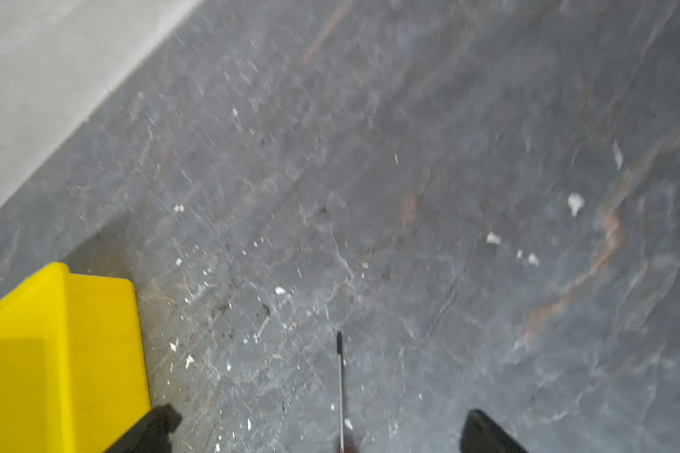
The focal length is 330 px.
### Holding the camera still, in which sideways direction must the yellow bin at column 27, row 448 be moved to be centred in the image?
right

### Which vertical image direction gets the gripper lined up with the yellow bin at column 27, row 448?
down

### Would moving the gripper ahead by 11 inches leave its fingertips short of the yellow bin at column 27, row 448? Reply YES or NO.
NO

